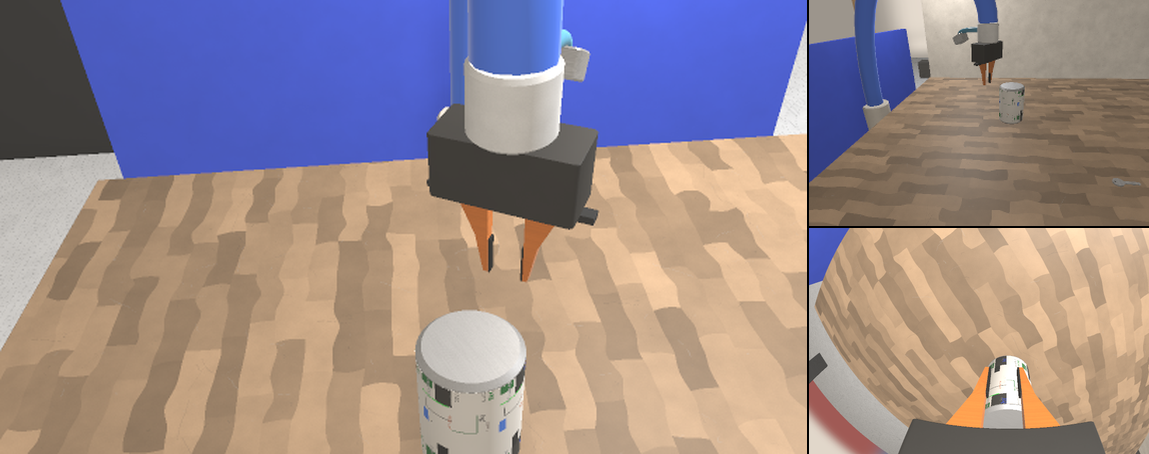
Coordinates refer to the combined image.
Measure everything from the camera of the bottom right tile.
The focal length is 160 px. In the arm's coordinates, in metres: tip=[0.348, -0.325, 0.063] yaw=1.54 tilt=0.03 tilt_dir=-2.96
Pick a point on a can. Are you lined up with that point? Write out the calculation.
Can: at (1004, 394)
Where the gripper would land: (1005, 327)
Gap right in the image ≈ 0.001 m
Gap up in the image ≈ -0.048 m
Image right, in the arm's axes = (cos(yaw), sin(yaw)) = (cos(1.54), sin(1.54)) = (0.031, 1.000)
Image up, in the arm's axes = (-sin(yaw), cos(yaw)) = (-1.000, 0.031)
Move = gap right * image right + gap up * image up = 0.001 * (0.031, 1.000) + (-0.048) * (-1.000, 0.031) = (0.048, 0.000) m
Goal = tip + move = (0.348, -0.325) + (0.048, 0.000) = (0.396, -0.325) m
Distance to move = sqrt(0.048^2 + 0.000^2) = 0.048 m
Lined up (within 0.02 m)? 0.048 >= 0.02, so no
